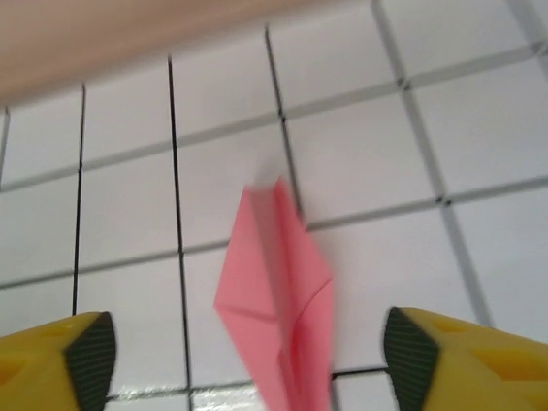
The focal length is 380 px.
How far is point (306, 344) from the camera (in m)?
0.250
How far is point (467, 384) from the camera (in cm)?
6.1
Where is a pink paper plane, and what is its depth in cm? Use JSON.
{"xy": [274, 305], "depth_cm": 25.4}
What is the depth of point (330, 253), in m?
0.276
